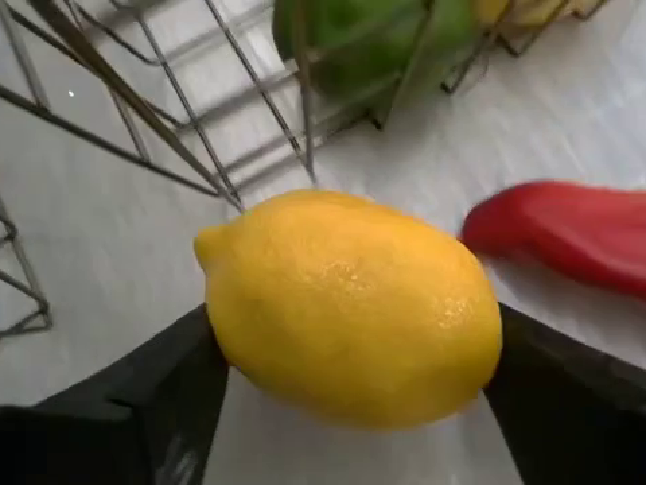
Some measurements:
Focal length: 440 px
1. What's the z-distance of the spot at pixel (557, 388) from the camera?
approx. 7 centimetres
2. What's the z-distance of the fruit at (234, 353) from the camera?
approx. 9 centimetres
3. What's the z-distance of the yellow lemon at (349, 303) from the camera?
approx. 8 centimetres
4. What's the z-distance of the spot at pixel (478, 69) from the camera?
approx. 15 centimetres
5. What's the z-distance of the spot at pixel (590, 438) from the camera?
approx. 7 centimetres
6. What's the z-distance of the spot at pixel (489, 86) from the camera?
approx. 15 centimetres
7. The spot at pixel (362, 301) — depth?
approx. 8 centimetres
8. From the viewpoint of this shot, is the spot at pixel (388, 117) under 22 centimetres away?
yes
